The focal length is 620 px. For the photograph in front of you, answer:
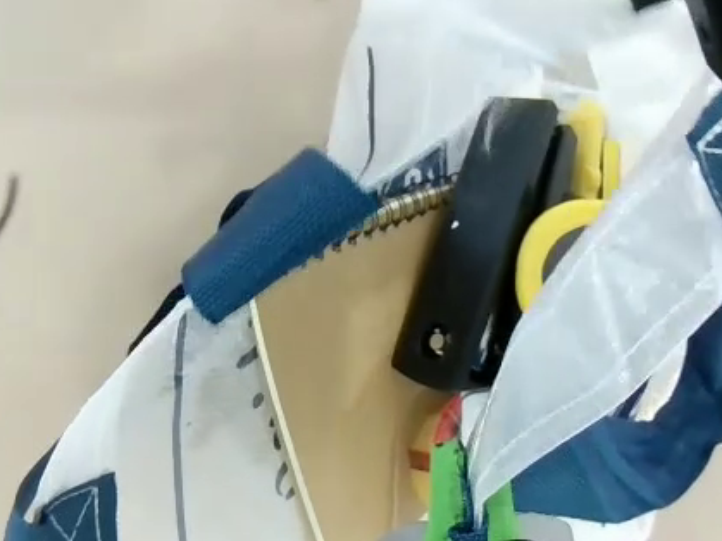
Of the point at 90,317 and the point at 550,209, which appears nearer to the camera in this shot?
the point at 550,209

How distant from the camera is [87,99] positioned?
28.2 centimetres

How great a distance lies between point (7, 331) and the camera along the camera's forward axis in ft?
0.97

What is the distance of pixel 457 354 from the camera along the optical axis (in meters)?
0.23

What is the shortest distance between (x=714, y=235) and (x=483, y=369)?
0.13 m

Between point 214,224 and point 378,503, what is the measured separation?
151mm

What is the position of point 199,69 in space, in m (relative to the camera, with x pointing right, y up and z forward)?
(-0.077, 0.097, 0.283)

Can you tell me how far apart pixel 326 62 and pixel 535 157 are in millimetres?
111

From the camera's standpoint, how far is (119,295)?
11.74 inches

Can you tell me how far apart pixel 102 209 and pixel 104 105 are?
0.05 metres

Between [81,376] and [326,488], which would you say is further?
[81,376]

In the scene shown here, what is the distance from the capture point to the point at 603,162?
264 millimetres

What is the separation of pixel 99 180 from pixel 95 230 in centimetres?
2.5

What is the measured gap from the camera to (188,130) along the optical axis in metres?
0.29

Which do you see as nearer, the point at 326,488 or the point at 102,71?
the point at 326,488

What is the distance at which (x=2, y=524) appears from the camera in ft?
1.02

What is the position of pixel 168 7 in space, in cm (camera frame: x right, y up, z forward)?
(-9.3, 13.0, 27.7)

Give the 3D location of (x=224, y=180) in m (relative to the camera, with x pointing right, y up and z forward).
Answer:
(-0.065, 0.044, 0.293)

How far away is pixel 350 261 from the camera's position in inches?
8.78

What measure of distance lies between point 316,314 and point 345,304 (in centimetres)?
1.4

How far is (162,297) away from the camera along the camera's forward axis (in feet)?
0.98
